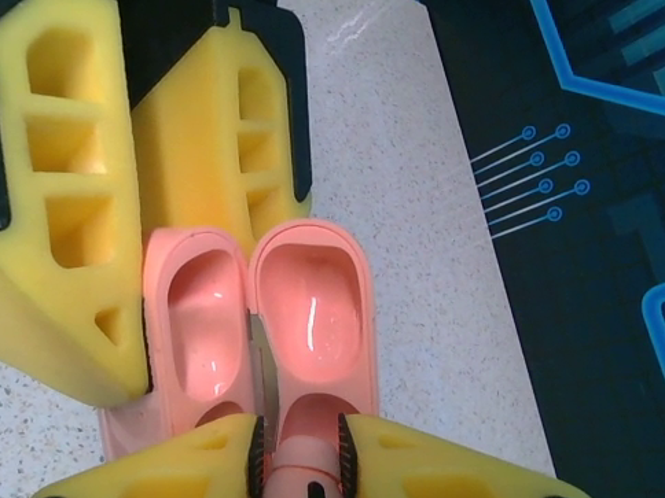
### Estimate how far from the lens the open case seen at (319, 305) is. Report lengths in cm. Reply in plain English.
Close to 9.7 cm.

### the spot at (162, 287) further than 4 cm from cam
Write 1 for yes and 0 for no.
1

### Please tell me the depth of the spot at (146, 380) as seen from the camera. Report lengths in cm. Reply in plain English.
The camera is 8.4 cm from the spot at (146, 380).

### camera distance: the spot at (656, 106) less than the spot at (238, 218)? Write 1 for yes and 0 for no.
0

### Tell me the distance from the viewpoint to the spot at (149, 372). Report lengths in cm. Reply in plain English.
Maybe 8.6 cm.

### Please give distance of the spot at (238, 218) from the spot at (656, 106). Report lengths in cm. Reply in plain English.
That's roughly 62.8 cm.

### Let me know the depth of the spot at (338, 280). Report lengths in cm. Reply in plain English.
Roughly 9.5 cm.

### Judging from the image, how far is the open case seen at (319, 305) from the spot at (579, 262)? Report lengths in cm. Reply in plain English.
Around 61.1 cm, point to point.

